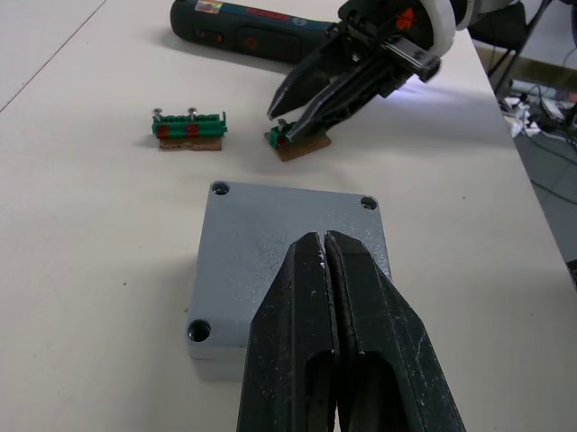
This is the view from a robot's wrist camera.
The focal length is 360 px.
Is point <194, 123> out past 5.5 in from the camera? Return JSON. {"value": true}
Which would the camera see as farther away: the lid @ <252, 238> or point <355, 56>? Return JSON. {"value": "point <355, 56>"}
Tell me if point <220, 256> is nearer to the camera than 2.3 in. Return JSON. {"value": false}
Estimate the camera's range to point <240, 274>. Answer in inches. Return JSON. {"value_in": 5.1}
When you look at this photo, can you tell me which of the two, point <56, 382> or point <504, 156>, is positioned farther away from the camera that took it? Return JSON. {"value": "point <504, 156>"}
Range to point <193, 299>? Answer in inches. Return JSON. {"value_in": 4.9}
